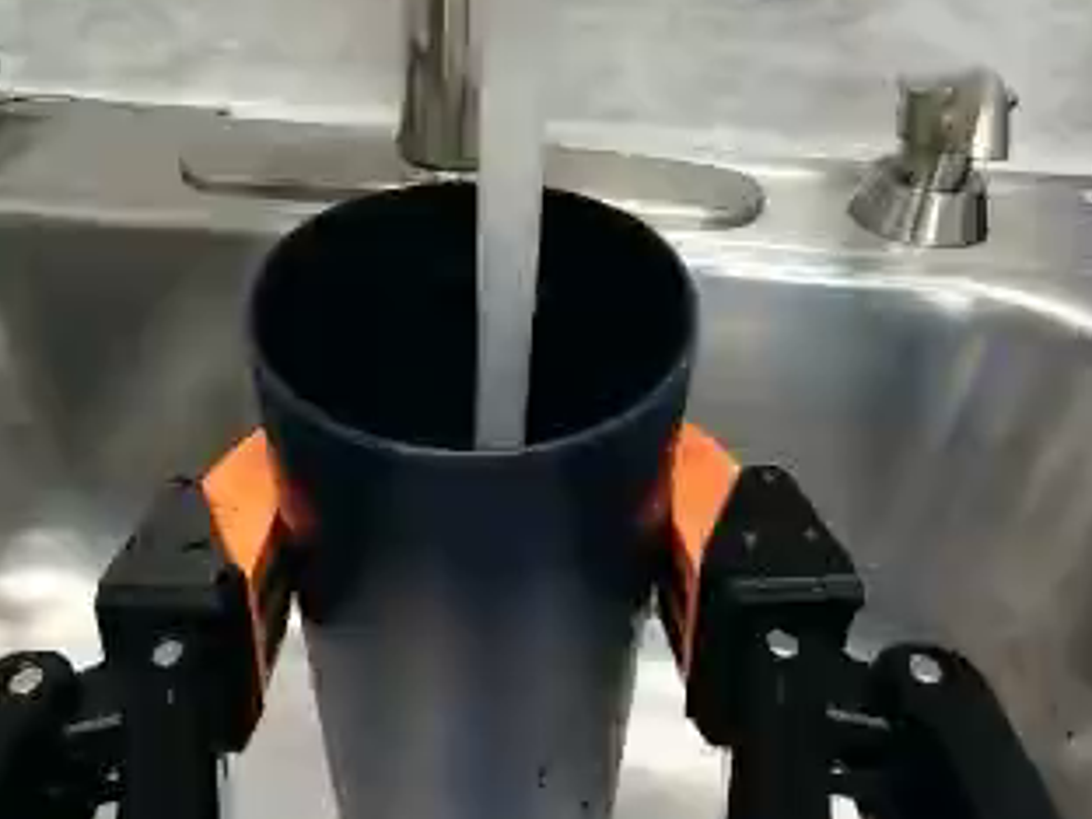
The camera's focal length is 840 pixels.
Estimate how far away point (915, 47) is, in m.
0.392
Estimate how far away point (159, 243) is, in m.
0.365
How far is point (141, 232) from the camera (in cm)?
36.5
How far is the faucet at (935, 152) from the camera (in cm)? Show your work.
Physical size ≈ 6.7 cm
Edges: (912, 243), (956, 74)
Size in pixels = sqrt((956 - 912)^2 + (243 - 74)^2) = 175 px
Distance from the camera = focal length * physical size / size in pixels = 840 * 6.7 / 175 = 32.2 cm
